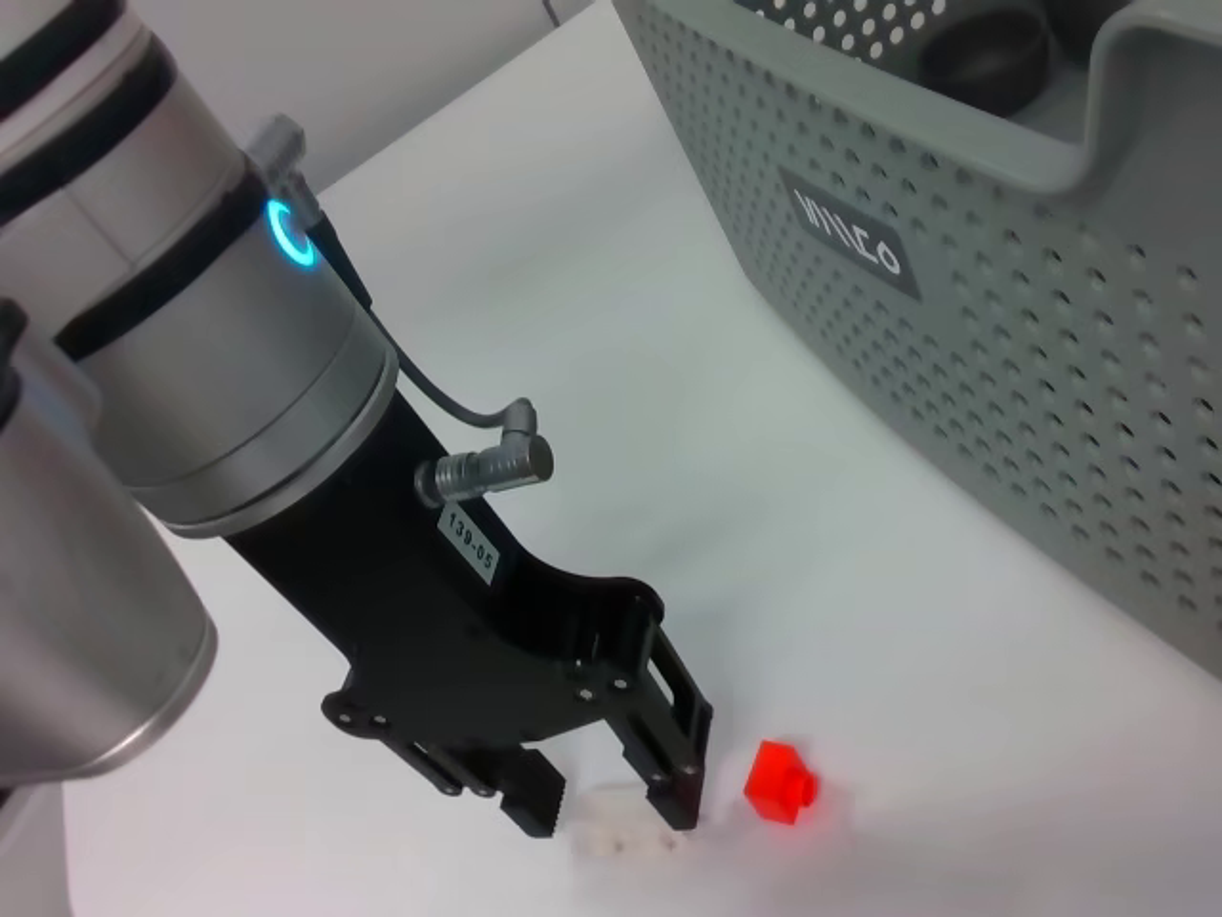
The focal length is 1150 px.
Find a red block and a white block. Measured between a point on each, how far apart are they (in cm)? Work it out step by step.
Red block: pixel (779, 780), depth ≈ 29.8 cm
White block: pixel (621, 826), depth ≈ 32.3 cm
Gap in the image plane ≈ 4.5 cm
Depth gap = 32.3 - 29.8 = 2.5 cm
Straight-line distance = sqrt(gap in the image plane^2 + depth gap^2) = sqrt(4.5^2 + 2.5^2) = 5.1 cm
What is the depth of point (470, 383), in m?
0.495
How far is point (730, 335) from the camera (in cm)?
44.0
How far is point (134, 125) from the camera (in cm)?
17.3
